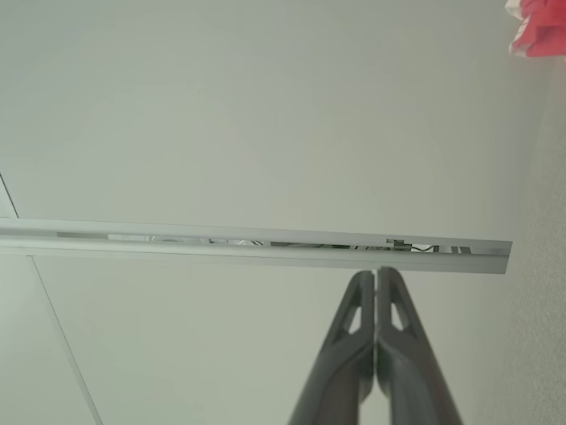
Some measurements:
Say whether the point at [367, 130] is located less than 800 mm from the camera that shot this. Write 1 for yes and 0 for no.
1
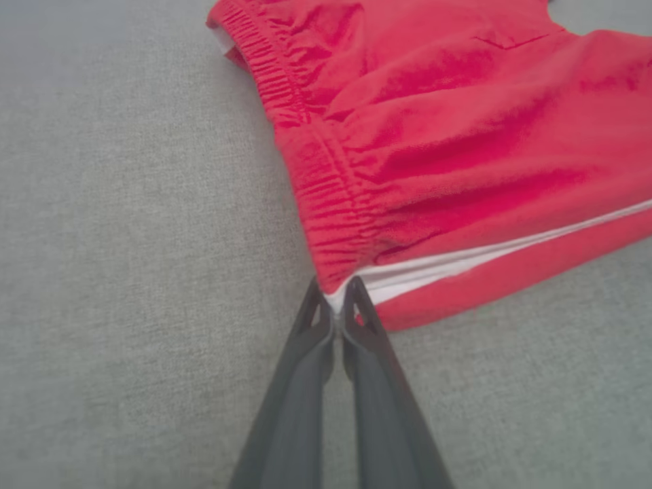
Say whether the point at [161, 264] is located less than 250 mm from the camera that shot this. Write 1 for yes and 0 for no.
1
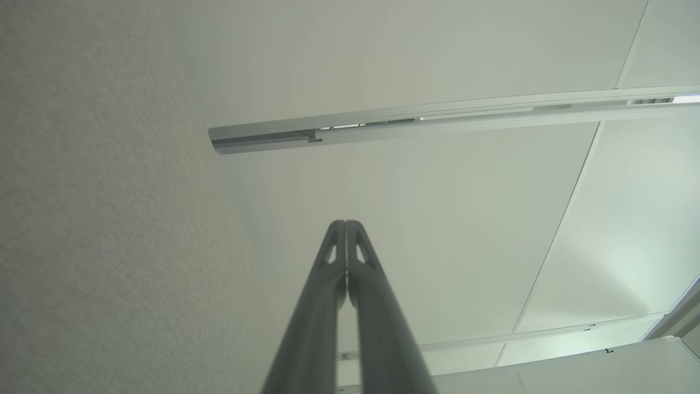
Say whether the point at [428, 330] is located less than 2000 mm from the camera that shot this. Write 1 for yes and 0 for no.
1
